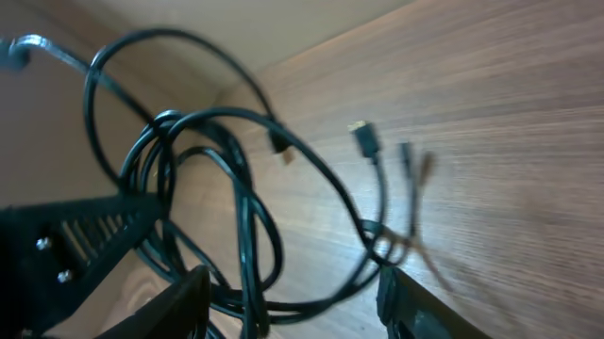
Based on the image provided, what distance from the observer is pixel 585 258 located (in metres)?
0.200

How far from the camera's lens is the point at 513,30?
0.318m

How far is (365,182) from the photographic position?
0.367 meters

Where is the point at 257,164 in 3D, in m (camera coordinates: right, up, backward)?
(-0.079, 0.009, -0.582)

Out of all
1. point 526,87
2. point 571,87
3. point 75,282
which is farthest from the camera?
point 526,87

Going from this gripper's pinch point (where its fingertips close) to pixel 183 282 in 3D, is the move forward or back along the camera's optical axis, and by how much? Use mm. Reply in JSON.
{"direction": "back", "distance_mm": 18}

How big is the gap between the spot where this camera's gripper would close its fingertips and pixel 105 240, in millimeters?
141

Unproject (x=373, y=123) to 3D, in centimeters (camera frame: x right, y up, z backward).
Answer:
(9.9, 6.0, -40.7)

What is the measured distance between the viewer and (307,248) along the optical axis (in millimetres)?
387

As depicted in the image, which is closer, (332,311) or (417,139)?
(332,311)

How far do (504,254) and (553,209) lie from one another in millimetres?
48

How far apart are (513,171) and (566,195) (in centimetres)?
4.0

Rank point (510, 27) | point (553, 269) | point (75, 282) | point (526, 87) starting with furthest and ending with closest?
point (510, 27) → point (526, 87) → point (553, 269) → point (75, 282)

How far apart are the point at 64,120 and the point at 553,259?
932 millimetres

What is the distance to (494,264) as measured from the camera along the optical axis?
0.235 meters

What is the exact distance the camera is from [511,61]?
0.304 m

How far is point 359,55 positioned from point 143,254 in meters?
0.443

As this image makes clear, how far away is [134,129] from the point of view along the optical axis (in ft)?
2.715

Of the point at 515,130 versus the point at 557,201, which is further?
the point at 515,130

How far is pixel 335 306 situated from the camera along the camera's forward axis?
31.8 centimetres

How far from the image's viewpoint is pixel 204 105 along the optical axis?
945mm

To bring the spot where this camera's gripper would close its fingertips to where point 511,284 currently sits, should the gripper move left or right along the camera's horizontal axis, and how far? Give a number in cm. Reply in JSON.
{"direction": "right", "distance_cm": 15.6}

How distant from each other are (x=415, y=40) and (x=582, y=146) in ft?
0.844

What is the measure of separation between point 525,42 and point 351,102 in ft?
0.715

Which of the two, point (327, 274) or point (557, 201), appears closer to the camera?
point (557, 201)

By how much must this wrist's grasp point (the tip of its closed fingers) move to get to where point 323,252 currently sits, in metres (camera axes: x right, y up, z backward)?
(0.029, -0.065, -0.269)

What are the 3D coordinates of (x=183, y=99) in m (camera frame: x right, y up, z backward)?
(-0.342, 0.207, -0.906)
